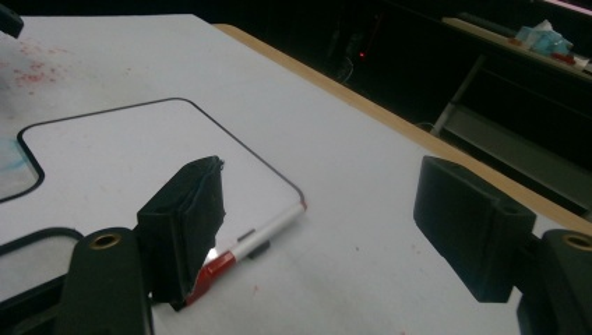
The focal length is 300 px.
### what depth is pixel (472, 274) at
[inches] Use a full sentence.
As far as I can tell, pixel (472, 274) is 2.9 inches from the camera.

### How far does the camera sit from pixel (120, 39)? [inches] Use a full sentence.
The z-distance from the camera to pixel (120, 39) is 17.3 inches.

### the depth at pixel (346, 27)? [inches] Use a full sentence.
The range from the camera to pixel (346, 27) is 72.5 inches.

### Roughly how far is pixel (472, 274) from pixel (178, 70) in the actual scene? [inches] Use a full sentence.
The segment joining pixel (472, 274) and pixel (178, 70) has a length of 16.7 inches.

### How far does the camera sit from pixel (326, 279)? [inches] Use a full sentence.
The camera is separated from pixel (326, 279) by 8.5 inches.

### Quick one: depth of pixel (178, 70)? [inches] Use a full sentence.
The distance from the camera to pixel (178, 70) is 16.2 inches.

### Out of pixel (420, 219) and pixel (245, 201), which is closer in? Use a full sentence.
For pixel (420, 219) versus pixel (245, 201), closer to the camera is pixel (420, 219).

